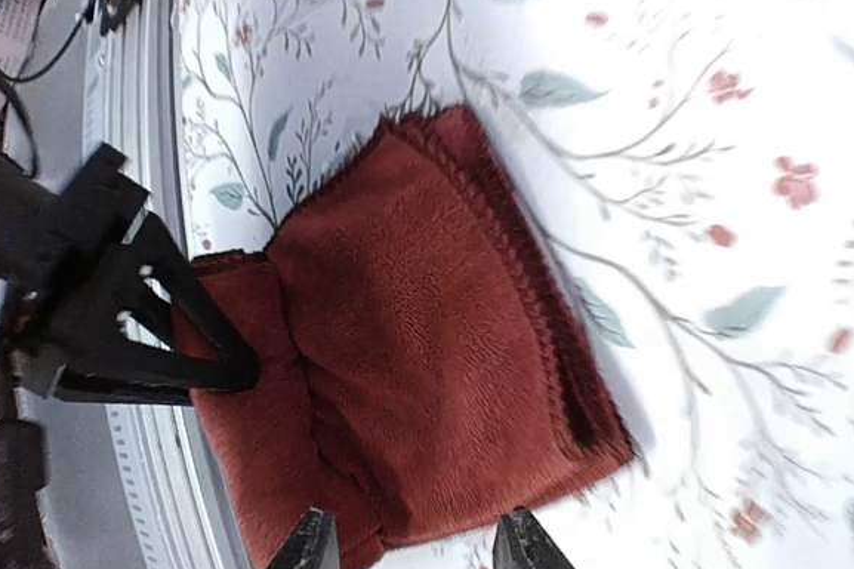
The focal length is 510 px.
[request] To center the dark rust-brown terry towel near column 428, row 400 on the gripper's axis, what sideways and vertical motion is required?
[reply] Go 1 cm right and 3 cm down.
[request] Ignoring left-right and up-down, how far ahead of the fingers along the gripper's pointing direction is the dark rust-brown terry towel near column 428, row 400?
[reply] Estimated 8 cm.
